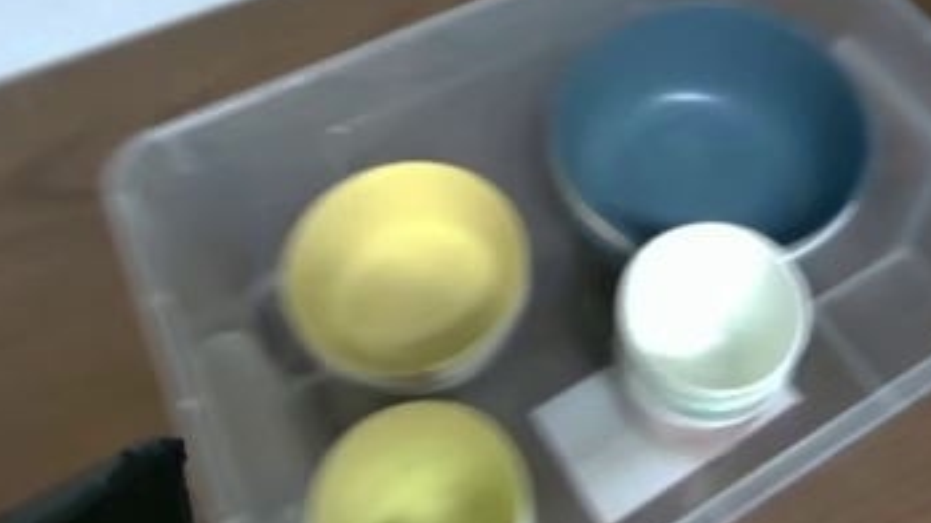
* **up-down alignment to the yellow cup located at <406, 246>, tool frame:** Down 6.7 in.
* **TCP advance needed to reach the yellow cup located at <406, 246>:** 13.0 in.
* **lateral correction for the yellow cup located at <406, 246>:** Left.
